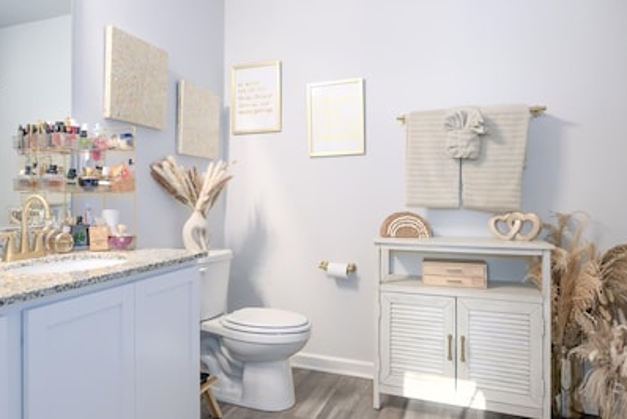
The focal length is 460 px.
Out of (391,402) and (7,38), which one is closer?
(7,38)

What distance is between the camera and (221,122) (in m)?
3.05

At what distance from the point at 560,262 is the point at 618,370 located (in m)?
0.49

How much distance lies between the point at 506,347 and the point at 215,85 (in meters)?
2.24

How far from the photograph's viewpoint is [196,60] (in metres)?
2.74

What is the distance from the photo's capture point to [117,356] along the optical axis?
4.47 ft

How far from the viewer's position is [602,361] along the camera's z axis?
6.83ft

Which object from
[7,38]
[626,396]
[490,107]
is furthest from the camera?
[490,107]

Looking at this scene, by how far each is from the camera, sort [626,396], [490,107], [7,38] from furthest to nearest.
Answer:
1. [490,107]
2. [626,396]
3. [7,38]

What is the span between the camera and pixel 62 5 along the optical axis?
180cm

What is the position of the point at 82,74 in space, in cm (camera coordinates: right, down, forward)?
(-104, -61, 194)

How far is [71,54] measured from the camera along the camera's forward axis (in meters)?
1.85

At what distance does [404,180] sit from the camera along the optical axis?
2.71 metres

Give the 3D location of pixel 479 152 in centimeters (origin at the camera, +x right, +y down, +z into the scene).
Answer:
(85, -30, 244)

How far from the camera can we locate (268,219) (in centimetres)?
299

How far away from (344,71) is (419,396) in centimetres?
186

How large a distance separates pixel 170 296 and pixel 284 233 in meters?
1.38

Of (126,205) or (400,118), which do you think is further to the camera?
(400,118)

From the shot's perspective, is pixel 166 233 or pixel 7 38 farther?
pixel 166 233

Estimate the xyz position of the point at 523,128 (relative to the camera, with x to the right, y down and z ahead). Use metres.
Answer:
(1.04, -0.41, 2.38)

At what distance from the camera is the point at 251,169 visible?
3028 mm

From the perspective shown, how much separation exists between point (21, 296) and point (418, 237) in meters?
2.02

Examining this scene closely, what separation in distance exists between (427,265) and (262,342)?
3.01ft
